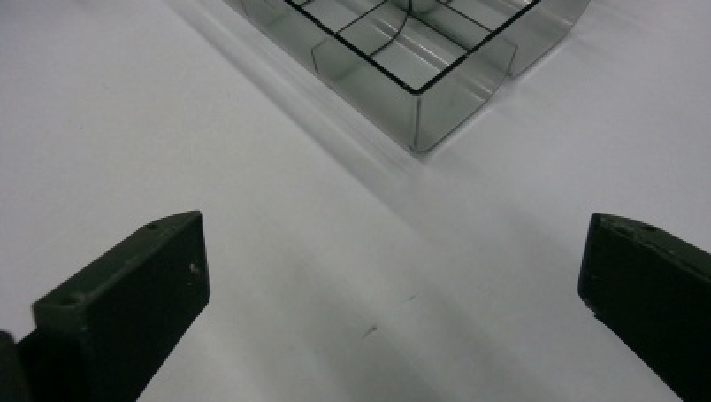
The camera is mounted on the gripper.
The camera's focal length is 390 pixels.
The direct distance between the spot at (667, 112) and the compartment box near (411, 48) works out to 4.7 inches.
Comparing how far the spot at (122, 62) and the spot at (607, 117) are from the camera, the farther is the spot at (122, 62).
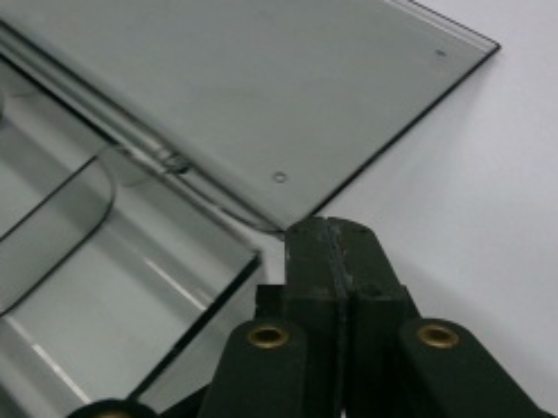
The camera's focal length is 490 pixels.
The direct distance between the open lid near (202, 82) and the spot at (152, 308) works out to 3.3 inches.
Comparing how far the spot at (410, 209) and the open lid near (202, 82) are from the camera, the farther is the open lid near (202, 82).
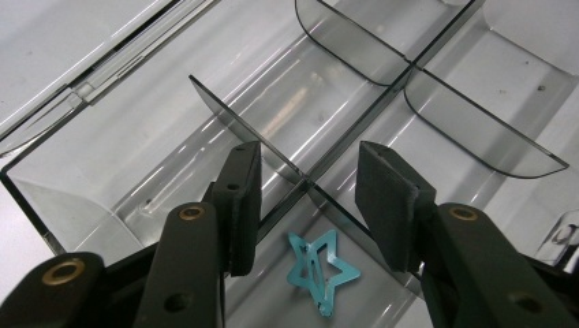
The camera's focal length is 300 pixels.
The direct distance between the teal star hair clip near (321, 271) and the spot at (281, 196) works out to 1.3 inches.
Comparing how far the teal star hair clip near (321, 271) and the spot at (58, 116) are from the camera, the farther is the spot at (58, 116).
